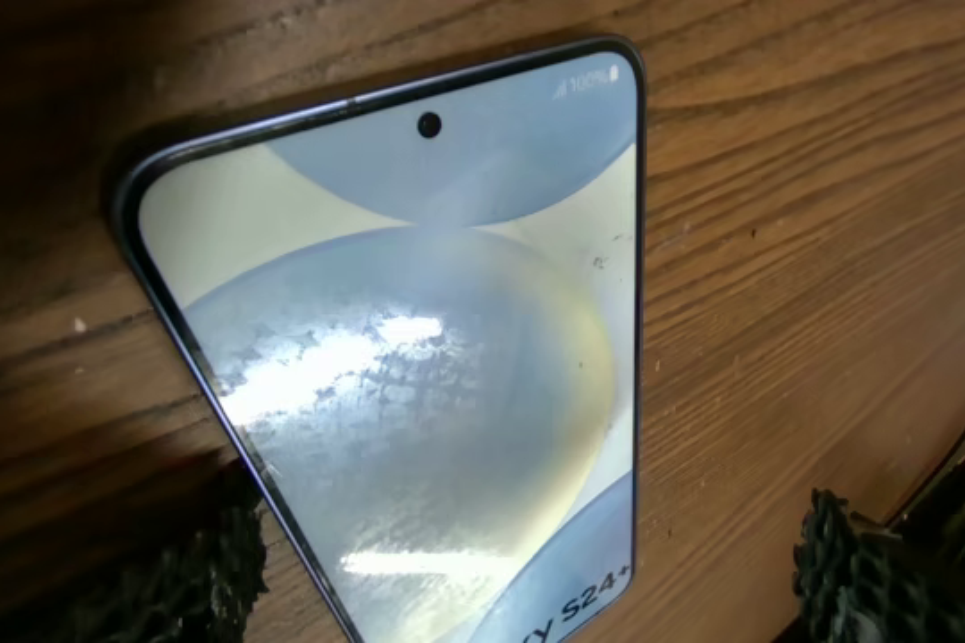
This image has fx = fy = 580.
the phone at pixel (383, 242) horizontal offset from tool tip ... Left 2 cm.
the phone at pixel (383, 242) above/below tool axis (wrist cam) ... Up 5 cm.
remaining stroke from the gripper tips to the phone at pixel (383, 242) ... 1 cm.
